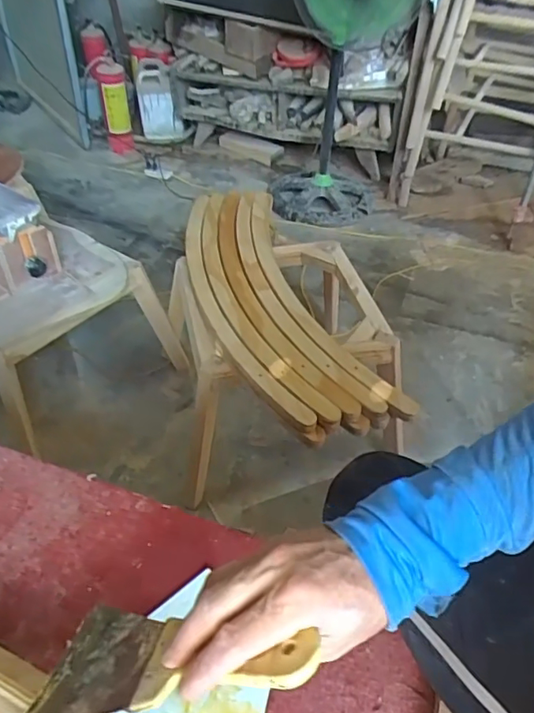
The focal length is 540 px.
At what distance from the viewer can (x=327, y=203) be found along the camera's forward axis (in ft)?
8.234

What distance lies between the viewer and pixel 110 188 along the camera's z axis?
8.524 feet

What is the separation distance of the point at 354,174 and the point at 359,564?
263.2 cm

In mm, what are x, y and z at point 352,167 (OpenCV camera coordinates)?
(421, -929, 2736)

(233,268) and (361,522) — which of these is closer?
(361,522)

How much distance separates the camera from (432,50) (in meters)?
2.319

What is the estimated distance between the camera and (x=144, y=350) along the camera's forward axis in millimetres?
1685

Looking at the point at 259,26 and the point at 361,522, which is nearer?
the point at 361,522

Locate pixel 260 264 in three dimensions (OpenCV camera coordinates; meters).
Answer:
(-0.016, -0.229, 1.377)

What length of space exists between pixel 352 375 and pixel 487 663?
29.18 inches

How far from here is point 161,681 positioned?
31.7cm

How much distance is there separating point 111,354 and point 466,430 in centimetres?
111.2

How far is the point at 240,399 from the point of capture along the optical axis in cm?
158.0

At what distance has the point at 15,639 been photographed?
45.2 centimetres

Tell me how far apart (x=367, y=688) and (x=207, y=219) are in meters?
1.335

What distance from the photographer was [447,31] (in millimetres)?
2373

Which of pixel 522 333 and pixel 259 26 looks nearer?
pixel 522 333

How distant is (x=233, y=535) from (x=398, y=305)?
1642mm

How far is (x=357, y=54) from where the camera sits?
2.393 metres

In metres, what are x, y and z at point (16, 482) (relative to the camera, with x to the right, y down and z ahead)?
(-0.268, 0.134, 0.572)

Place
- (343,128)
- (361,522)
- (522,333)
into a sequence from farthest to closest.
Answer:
(343,128)
(522,333)
(361,522)

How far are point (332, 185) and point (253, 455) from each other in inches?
60.42

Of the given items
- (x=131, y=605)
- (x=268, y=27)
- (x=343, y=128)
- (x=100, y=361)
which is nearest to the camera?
(x=131, y=605)
